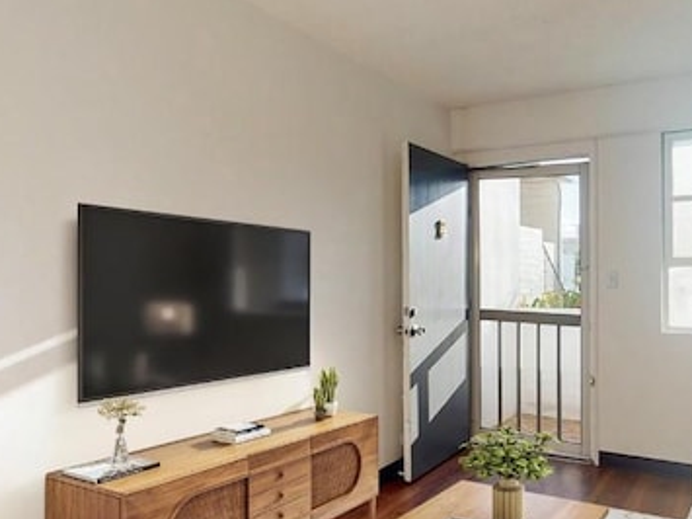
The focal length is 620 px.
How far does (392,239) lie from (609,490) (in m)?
2.05

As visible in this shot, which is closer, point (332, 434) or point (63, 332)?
point (63, 332)

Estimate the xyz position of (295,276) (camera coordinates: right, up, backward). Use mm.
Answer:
(-246, -86, -3222)

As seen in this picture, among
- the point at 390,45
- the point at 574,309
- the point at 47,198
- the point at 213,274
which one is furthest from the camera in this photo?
the point at 574,309

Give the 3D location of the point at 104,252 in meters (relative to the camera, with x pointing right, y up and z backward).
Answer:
(-0.87, 0.02, -2.38)

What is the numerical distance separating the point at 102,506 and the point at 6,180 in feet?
3.63

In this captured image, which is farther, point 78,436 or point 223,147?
point 223,147

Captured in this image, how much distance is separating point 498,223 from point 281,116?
216 centimetres

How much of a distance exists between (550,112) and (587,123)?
11.3 inches

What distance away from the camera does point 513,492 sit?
6.93 ft

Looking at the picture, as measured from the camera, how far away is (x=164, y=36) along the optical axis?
8.84 ft

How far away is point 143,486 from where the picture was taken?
210 cm

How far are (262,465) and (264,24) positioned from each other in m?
2.08

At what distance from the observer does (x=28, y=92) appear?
7.38 ft

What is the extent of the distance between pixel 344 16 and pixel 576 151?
78.7 inches

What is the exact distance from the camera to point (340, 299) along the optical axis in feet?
11.8

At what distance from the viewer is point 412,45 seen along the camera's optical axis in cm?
351

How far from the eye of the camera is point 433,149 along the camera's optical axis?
457 cm

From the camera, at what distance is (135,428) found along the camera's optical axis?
2.54 metres

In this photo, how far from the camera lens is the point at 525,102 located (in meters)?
4.45

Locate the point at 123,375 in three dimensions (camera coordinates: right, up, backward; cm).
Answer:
(-82, -44, -243)

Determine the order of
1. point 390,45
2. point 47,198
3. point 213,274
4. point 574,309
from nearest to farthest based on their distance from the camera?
point 47,198, point 213,274, point 390,45, point 574,309

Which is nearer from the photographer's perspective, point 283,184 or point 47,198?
point 47,198
